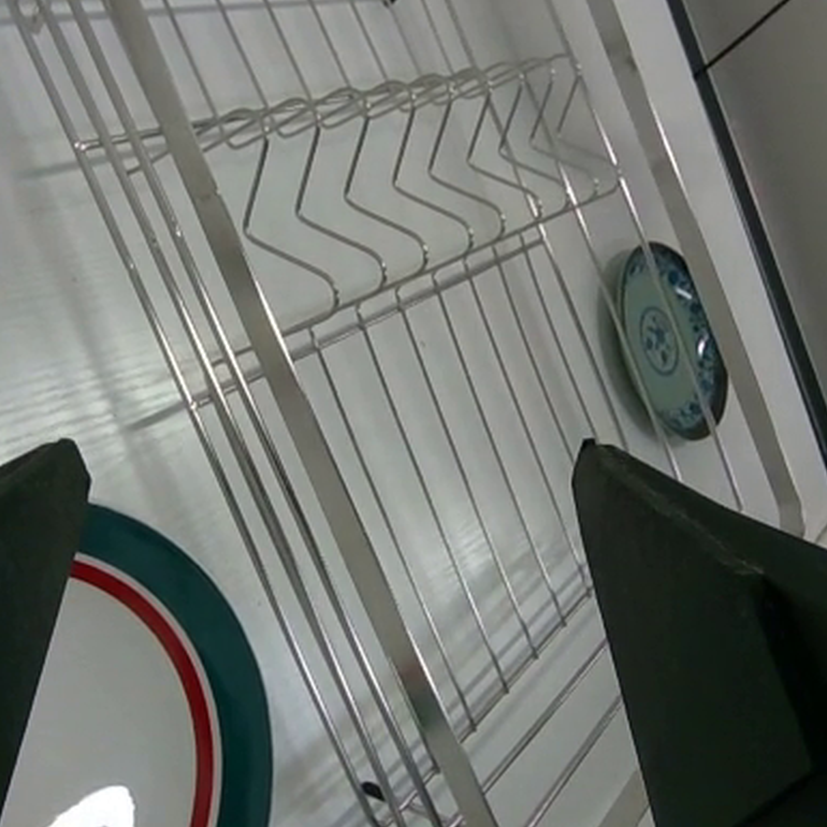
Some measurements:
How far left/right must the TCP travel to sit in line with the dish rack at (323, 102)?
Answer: 0.4 inches left
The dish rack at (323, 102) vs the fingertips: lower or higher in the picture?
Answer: higher
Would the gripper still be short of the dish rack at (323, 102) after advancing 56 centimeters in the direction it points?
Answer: no
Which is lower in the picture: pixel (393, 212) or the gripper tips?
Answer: the gripper tips
